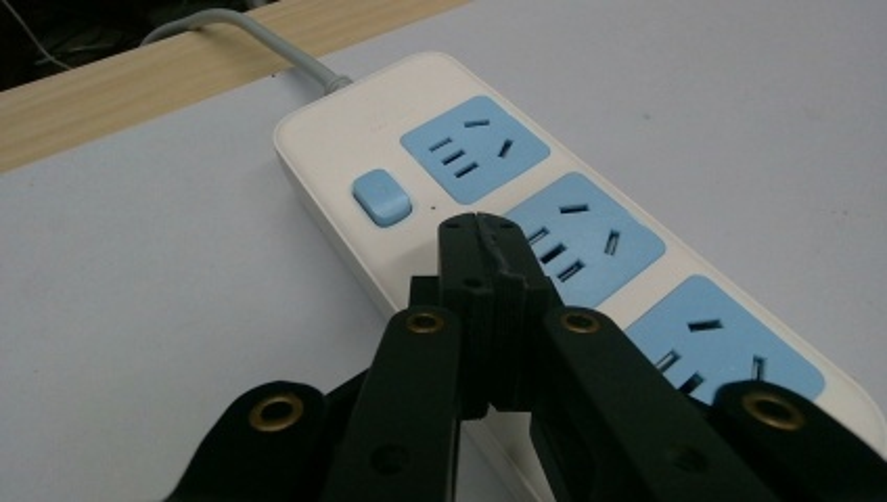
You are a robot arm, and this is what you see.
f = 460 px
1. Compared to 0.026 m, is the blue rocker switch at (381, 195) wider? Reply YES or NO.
NO
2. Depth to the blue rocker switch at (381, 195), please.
roughly 5.0 in
